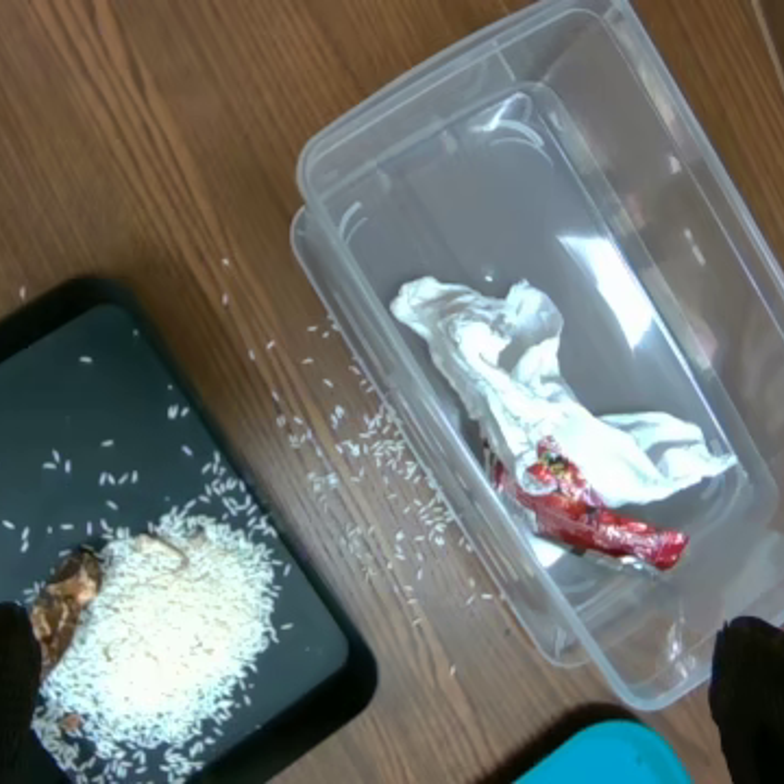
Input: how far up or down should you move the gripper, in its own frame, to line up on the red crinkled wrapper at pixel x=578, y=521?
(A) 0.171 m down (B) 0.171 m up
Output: (A) 0.171 m down
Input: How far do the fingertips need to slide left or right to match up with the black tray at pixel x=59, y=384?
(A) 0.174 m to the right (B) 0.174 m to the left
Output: (B) 0.174 m to the left
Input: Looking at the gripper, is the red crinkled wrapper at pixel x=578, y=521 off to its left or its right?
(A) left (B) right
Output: (B) right
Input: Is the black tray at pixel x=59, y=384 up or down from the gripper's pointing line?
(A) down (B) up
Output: (A) down
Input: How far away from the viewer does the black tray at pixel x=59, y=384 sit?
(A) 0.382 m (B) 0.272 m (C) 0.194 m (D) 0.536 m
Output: (A) 0.382 m
